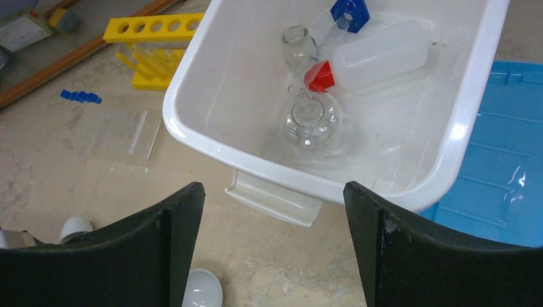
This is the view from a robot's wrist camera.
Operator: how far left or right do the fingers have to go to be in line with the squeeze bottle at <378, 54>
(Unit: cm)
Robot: right: 13
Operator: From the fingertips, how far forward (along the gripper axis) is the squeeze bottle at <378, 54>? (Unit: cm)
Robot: 23
